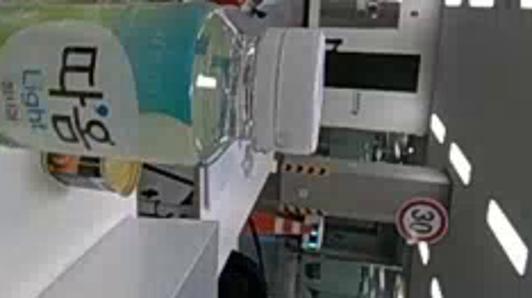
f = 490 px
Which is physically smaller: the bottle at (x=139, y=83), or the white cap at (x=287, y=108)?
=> the white cap
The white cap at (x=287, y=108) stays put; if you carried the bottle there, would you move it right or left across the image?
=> right
